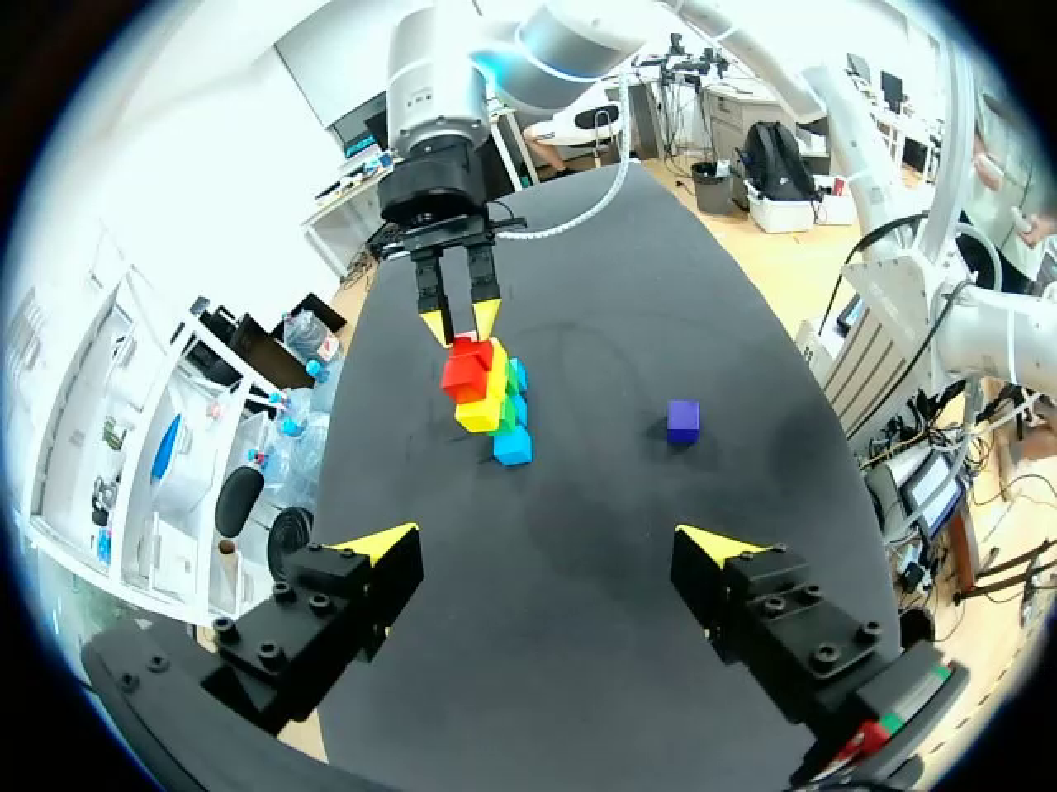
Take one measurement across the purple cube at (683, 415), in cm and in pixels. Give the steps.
True size ≈ 3.9 cm
Edges: (683, 401), (683, 443)
Size in the image = 443 - 401 = 42 px
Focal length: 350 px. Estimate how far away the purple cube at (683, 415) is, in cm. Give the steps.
Depth = focal length × true size / size in the image = 350 × 3.9 / 42 = 32.5 cm
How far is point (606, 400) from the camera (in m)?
0.375
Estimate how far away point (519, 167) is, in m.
2.267
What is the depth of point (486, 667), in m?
0.260
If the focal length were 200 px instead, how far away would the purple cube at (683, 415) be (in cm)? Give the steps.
Depth = focal length × true size / size in the image = 200 × 3.9 / 42 = 18.6 cm
